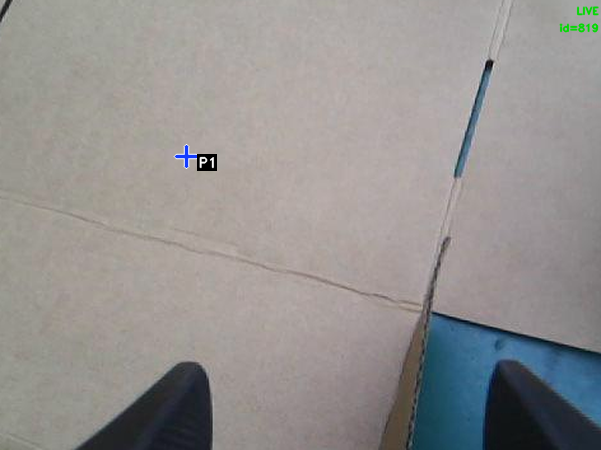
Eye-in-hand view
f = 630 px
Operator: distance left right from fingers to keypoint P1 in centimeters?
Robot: 7.5 cm left
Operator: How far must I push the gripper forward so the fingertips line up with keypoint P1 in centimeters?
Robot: 19.9 cm
